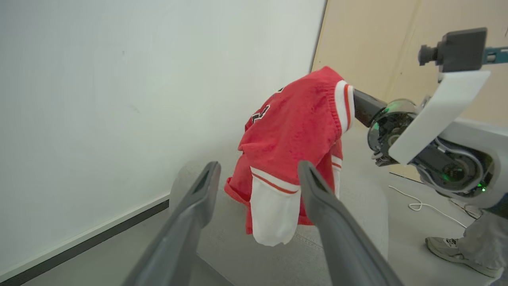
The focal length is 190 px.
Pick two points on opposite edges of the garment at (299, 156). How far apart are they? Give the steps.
Real span ≈ 12.3 cm
Endpoints: (242, 137), (339, 170)
Span in the image = √((339 - 242)² + (170 - 137)²) = 102 px
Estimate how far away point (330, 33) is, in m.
1.37
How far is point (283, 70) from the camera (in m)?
1.25
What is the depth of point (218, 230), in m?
0.46
